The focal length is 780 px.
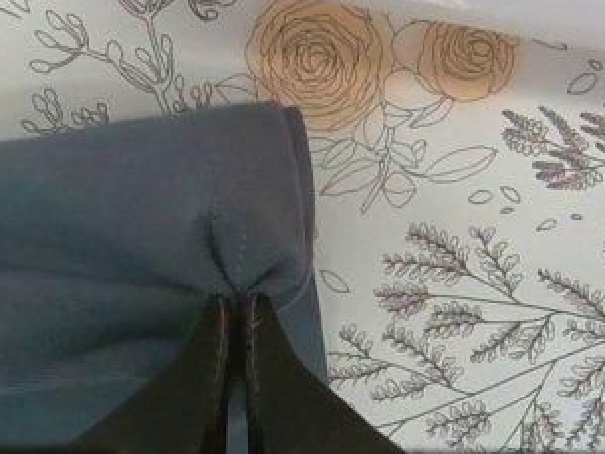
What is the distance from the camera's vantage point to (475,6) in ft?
0.350

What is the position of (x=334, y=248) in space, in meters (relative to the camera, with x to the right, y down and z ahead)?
(0.008, 0.006, 0.219)

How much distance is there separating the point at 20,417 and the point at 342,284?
0.301 ft

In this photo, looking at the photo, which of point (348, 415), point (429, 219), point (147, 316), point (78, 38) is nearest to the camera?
point (348, 415)

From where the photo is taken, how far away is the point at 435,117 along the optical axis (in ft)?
0.710

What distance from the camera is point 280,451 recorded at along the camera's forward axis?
78 millimetres

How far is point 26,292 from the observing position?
0.158 meters

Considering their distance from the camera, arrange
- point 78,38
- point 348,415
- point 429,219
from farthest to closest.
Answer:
point 429,219, point 78,38, point 348,415

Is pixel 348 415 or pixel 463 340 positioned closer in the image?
pixel 348 415

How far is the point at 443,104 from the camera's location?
0.216 m

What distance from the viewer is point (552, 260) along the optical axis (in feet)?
0.749

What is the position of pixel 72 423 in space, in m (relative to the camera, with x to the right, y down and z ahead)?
(-0.055, 0.047, 0.184)

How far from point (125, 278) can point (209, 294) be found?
0.019m

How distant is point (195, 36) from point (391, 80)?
54mm

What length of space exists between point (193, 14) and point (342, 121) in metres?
0.049

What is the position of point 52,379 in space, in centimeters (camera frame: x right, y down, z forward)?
(-5.4, 3.3, 16.6)

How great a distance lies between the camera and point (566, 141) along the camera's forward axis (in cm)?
22.3

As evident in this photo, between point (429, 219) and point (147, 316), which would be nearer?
point (147, 316)

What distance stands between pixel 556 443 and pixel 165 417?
7.14 inches

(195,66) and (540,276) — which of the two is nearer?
(195,66)

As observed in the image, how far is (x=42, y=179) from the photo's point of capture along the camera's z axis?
162 millimetres

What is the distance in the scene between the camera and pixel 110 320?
159 millimetres

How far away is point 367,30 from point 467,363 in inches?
3.90
